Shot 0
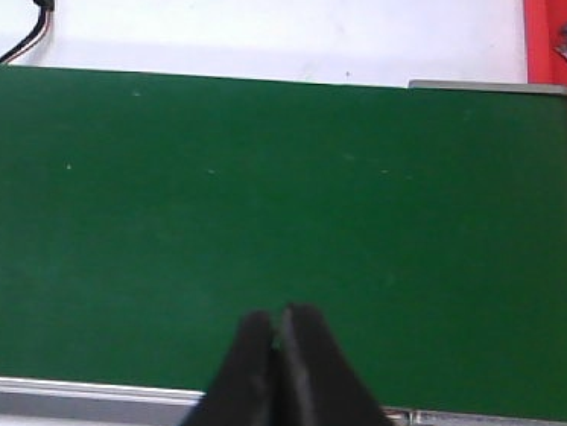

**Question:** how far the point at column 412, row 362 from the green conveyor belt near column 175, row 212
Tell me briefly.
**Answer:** 0.116 m or so.

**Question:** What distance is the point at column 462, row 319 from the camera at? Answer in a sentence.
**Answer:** It's 0.302 m away.

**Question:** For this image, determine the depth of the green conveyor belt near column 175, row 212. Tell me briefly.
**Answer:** Roughly 0.323 m from the viewpoint.

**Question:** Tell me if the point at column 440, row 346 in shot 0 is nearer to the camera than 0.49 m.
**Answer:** yes

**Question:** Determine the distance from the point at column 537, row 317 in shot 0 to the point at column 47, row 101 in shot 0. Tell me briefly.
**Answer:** Estimated: 0.234 m.

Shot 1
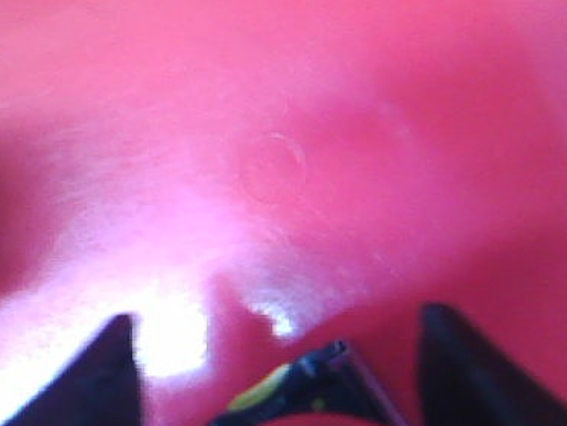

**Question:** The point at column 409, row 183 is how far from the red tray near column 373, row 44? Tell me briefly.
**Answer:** roughly 0.032 m

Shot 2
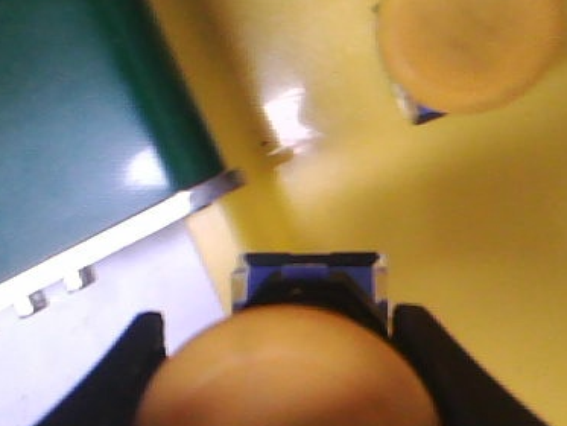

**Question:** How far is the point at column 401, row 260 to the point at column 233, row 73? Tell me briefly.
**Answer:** Straight line: 0.079 m.

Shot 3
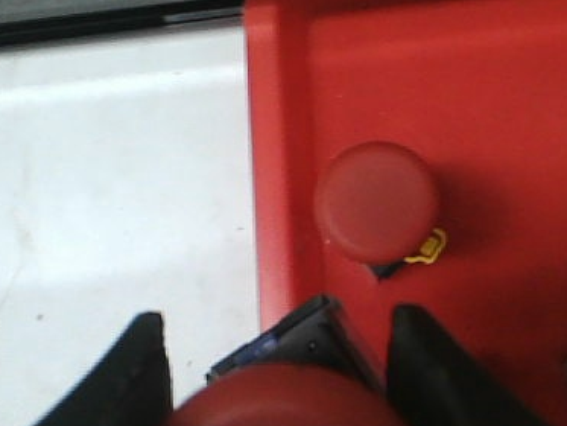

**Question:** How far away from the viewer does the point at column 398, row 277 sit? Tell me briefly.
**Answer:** About 0.295 m from the camera.

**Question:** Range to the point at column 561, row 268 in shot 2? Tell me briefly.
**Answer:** Roughly 0.233 m.

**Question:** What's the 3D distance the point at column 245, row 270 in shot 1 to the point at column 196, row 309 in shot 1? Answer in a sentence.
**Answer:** I get 0.014 m.

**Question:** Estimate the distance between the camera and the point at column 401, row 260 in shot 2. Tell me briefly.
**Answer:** About 0.236 m.

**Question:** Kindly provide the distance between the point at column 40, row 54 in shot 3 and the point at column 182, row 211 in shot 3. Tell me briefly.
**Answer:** 0.098 m

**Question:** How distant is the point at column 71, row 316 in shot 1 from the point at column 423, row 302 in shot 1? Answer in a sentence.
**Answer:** My estimate is 0.076 m.

